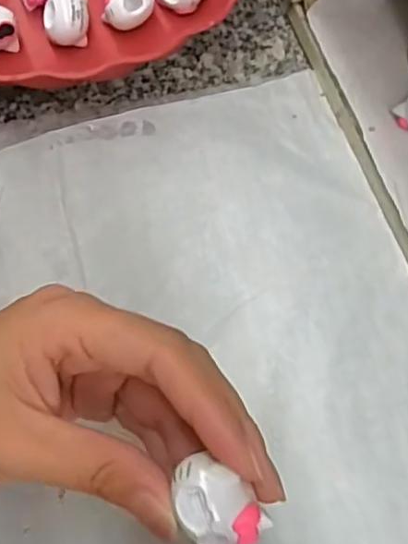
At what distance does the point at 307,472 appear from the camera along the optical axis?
27.1 cm

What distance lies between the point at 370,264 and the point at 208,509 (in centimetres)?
16.2

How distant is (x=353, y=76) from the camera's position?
0.978 feet

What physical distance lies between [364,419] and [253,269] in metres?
0.078

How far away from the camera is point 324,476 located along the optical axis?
10.68 inches

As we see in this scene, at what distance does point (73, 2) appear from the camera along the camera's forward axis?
287mm

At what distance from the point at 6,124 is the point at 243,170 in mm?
116

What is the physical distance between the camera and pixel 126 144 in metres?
0.287

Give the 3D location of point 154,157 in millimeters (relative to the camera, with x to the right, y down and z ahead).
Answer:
(-23, -53, 287)

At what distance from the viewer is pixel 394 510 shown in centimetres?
27.0

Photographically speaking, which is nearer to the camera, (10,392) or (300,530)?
(10,392)

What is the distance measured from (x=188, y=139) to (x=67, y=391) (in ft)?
0.452

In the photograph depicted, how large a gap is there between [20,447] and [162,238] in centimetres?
12.6

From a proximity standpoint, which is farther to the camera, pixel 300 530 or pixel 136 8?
pixel 136 8

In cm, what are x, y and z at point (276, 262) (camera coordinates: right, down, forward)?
(3.2, -0.5, 28.9)

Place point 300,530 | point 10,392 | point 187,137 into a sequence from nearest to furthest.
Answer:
point 10,392 < point 300,530 < point 187,137

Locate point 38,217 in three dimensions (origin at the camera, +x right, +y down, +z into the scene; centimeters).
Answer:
(-7.5, -2.5, 27.7)

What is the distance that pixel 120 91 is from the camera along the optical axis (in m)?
0.304

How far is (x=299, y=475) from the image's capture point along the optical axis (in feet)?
0.886

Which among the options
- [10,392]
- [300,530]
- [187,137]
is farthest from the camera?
[187,137]

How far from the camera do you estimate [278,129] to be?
0.305 meters

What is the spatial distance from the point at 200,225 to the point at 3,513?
145 millimetres
